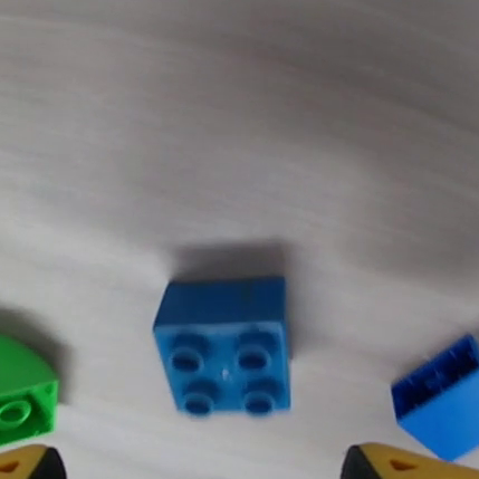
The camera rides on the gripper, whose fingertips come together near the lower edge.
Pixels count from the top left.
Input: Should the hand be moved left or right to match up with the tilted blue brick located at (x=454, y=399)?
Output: right
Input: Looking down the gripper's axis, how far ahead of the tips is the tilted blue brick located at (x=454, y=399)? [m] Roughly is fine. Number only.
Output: 0.02
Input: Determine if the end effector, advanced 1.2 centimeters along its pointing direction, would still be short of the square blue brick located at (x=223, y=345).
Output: yes
